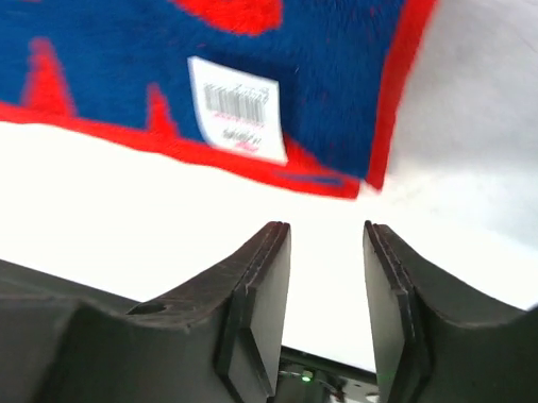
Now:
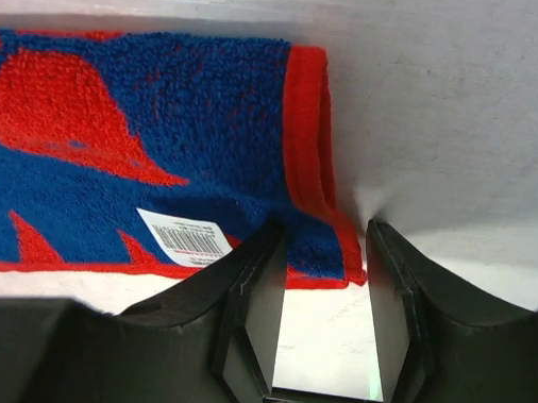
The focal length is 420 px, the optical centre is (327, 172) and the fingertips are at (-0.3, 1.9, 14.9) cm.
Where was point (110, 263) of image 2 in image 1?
[123, 127]
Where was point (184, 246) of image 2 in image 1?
[227, 109]
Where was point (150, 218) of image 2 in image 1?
[201, 71]
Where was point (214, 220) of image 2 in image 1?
[277, 79]
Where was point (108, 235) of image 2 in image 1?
[137, 91]
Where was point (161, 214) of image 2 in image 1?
[217, 65]
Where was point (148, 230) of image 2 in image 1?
[189, 87]
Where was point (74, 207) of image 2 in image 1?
[117, 46]
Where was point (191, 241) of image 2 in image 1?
[237, 106]
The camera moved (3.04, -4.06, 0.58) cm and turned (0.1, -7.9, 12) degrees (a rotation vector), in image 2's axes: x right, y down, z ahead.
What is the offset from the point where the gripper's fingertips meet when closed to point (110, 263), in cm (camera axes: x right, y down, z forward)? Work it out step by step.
Same point in image 1: (123, 127)
Lens distortion: small
With the camera's turn undone = (123, 127) rotated by (-0.1, 7.9, -12) degrees = (186, 165)
Parallax in y = 165 - 263 = -98 px
Pixels from centre = 165 - 172 = -7 px
Depth = (focal length * move down - pixels from centre * move ahead) / parallax = (420 * (-4.06) - (-7) * 0.58) / (-98) = (-1705.2 - (-4.06)) / (-98) = -1701.14 / (-98) = 17.4 cm
Right of the camera = (x - centre x) * depth / focal length = (110 - 327) * 17.4 / 420 = -9.0 cm
Down from the camera = (y - centre y) * depth / focal length = (263 - 172) * 17.4 / 420 = 3.8 cm
Offset = (right, down, depth) - fingertips = (-9.0, 3.8, 17.4) - (-0.3, 1.9, 14.9) = (-8.7, 1.9, 2.5) cm
Between the fingers? no
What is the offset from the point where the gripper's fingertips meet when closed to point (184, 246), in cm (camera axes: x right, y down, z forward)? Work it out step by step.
Same point in image 1: (227, 109)
Lens distortion: small
With the camera's turn undone = (227, 109) rotated by (-0.1, 7.9, -12) degrees = (276, 127)
Parallax in y = 127 - 246 = -119 px
Pixels from centre = 127 - 172 = -45 px
Depth = (focal length * move down - pixels from centre * move ahead) / parallax = (420 * (-4.06) - (-45) * 0.58) / (-119) = (-1705.2 - (-26.1)) / (-119) = -1679.1 / (-119) = 14.1 cm
Right of the camera = (x - centre x) * depth / focal length = (184 - 327) * 14.1 / 420 = -4.8 cm
Down from the camera = (y - centre y) * depth / focal length = (246 - 172) * 14.1 / 420 = 2.5 cm
Offset = (right, down, depth) - fingertips = (-4.8, 2.5, 14.1) - (-0.3, 1.9, 14.9) = (-4.5, 0.6, -0.8) cm
Between the fingers? maybe
